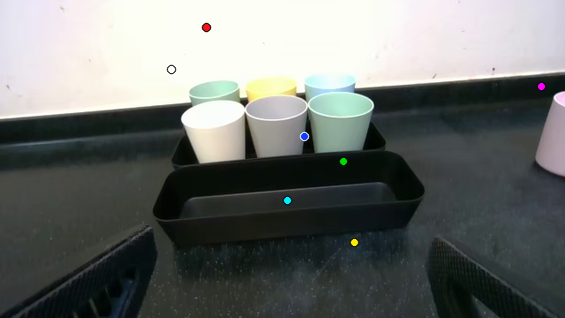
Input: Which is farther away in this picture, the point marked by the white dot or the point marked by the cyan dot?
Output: point marked by the white dot
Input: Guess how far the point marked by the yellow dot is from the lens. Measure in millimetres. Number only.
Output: 292
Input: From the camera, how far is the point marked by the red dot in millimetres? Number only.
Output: 480
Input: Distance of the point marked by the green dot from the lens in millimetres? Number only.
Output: 351
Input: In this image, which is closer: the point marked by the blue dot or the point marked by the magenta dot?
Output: point marked by the blue dot
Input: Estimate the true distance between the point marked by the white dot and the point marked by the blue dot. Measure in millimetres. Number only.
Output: 288
